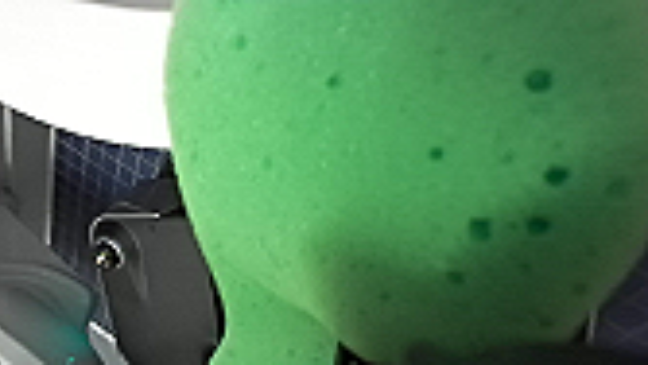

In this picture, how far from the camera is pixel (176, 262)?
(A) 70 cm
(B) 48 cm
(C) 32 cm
(B) 48 cm
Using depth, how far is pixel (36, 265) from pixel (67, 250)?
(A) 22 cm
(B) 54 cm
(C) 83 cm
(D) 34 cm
(D) 34 cm
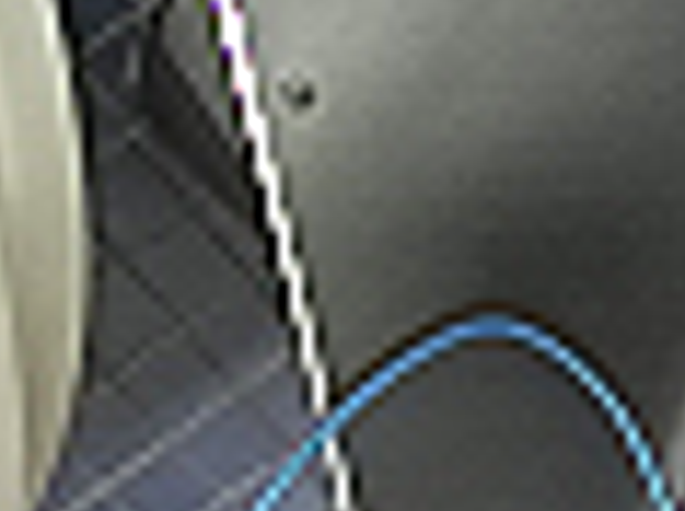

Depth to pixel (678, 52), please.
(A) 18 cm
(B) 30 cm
(B) 30 cm
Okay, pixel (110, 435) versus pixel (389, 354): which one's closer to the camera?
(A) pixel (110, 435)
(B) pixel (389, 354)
(B) pixel (389, 354)
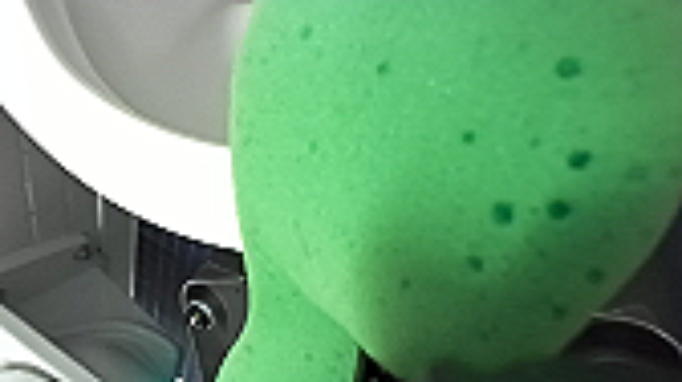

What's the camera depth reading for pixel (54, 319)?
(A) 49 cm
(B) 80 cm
(B) 80 cm
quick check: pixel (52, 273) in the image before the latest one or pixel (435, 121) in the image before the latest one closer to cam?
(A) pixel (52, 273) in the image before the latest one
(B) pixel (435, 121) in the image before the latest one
(A) pixel (52, 273) in the image before the latest one
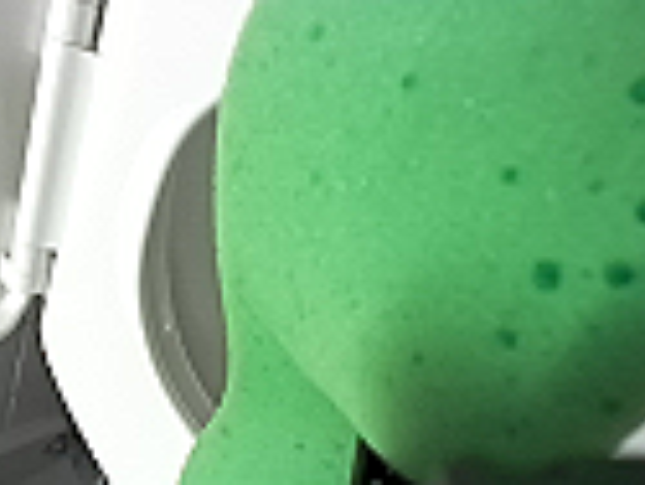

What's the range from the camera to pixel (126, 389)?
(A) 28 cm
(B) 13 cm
(A) 28 cm
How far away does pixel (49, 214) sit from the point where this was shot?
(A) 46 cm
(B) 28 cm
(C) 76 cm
(B) 28 cm
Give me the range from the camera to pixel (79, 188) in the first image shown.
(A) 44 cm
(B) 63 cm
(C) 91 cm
(C) 91 cm
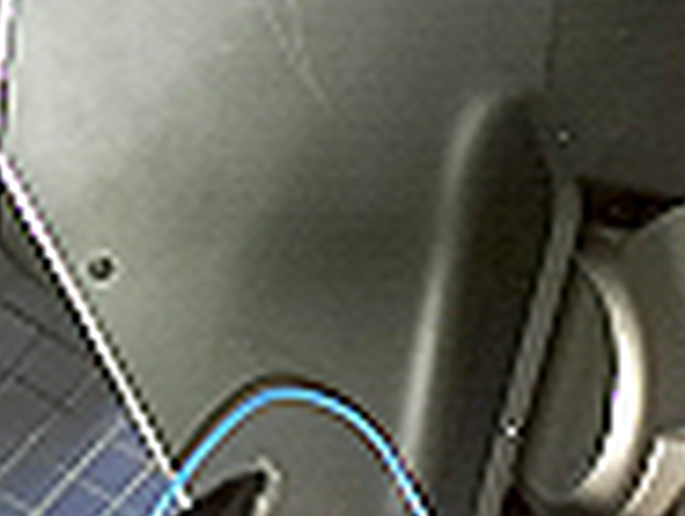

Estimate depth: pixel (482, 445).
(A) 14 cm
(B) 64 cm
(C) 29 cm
(C) 29 cm
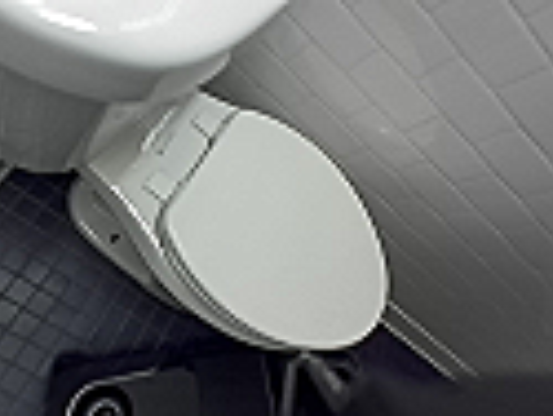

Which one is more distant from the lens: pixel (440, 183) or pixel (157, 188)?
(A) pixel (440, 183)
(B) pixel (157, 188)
(A) pixel (440, 183)
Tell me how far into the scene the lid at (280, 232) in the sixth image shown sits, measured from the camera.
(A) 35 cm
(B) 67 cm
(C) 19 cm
(B) 67 cm
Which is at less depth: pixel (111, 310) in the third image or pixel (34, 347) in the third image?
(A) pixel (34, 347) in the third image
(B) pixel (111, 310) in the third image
(A) pixel (34, 347) in the third image
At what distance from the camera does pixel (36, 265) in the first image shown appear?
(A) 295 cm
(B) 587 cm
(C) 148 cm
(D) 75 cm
(D) 75 cm
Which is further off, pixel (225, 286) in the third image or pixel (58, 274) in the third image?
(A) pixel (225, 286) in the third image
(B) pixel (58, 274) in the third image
(B) pixel (58, 274) in the third image
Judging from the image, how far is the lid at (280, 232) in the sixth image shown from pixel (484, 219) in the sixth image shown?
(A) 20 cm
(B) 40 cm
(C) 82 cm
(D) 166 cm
(B) 40 cm
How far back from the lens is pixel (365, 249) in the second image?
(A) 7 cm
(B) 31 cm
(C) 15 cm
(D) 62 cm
(B) 31 cm
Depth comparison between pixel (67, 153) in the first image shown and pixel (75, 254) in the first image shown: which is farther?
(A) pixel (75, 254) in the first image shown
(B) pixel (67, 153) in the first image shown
(A) pixel (75, 254) in the first image shown
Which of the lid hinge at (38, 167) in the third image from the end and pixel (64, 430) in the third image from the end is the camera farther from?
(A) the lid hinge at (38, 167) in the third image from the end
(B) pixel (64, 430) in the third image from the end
(B) pixel (64, 430) in the third image from the end
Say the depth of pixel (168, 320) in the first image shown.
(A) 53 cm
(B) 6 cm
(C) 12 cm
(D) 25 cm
(A) 53 cm
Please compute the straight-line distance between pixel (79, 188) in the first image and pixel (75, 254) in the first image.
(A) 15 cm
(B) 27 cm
(B) 27 cm
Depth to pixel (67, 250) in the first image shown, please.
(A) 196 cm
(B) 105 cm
(B) 105 cm
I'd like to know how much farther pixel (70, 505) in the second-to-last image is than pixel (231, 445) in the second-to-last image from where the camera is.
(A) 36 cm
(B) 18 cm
(A) 36 cm
